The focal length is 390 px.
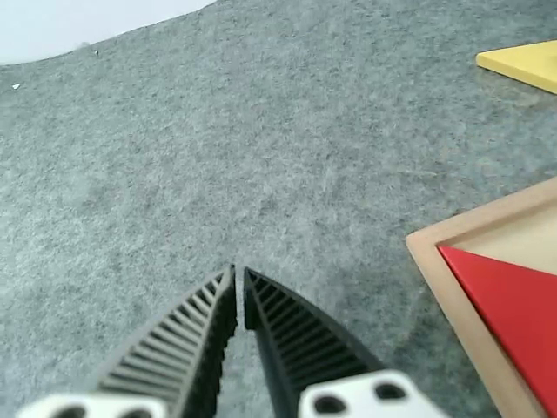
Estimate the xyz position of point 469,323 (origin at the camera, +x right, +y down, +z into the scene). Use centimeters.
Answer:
(7.6, 4.5, 15.5)

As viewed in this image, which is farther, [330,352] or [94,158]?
[94,158]

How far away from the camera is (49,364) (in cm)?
21.8

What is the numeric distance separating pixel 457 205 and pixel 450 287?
0.051 meters

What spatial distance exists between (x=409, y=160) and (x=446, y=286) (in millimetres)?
82

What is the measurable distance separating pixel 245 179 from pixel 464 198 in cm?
12.6

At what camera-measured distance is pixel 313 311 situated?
4.05 inches

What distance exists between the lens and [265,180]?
24.5cm

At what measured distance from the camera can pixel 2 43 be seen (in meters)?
0.429

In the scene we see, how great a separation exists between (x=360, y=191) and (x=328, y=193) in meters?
0.018

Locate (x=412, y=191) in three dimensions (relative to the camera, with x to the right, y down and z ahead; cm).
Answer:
(7.3, -1.0, 21.0)

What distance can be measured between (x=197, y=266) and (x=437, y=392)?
0.135 meters

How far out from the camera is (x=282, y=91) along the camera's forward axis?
28.8cm

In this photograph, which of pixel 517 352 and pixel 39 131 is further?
pixel 39 131

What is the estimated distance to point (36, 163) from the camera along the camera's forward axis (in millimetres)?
332

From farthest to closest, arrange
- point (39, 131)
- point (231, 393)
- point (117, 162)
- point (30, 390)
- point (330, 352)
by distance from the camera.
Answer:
point (39, 131) → point (117, 162) → point (30, 390) → point (231, 393) → point (330, 352)

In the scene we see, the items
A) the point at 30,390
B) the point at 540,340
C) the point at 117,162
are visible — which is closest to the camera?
the point at 540,340

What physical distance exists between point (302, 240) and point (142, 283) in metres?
0.098

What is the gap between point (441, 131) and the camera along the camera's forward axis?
227mm

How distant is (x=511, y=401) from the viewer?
0.138m

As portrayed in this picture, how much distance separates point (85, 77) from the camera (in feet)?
1.283

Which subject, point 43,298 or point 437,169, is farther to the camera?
point 43,298

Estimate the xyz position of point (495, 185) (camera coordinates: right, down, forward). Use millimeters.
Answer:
(110, -12, 198)
